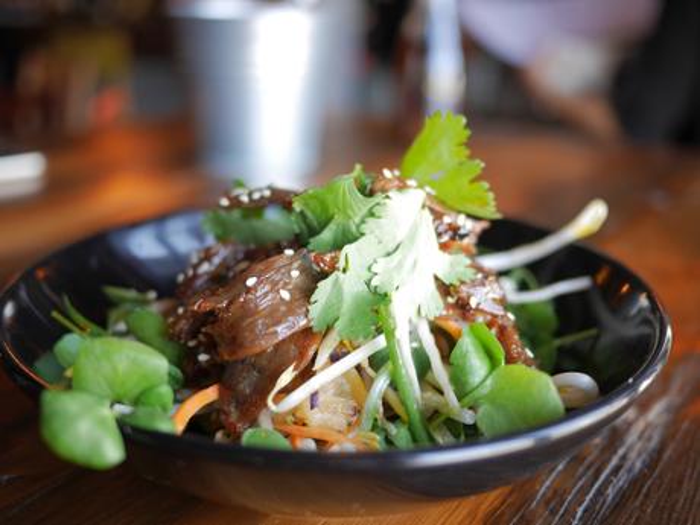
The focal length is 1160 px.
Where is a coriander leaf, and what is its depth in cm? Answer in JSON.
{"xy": [355, 271], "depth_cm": 28.8}
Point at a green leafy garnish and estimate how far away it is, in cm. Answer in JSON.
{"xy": [387, 270], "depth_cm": 28.9}
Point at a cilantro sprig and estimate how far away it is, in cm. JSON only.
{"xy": [449, 166], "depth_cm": 32.6}
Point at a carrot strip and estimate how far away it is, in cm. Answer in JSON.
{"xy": [194, 407], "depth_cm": 28.0}
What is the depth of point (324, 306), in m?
0.285
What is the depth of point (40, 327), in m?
0.319
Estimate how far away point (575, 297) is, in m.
0.353
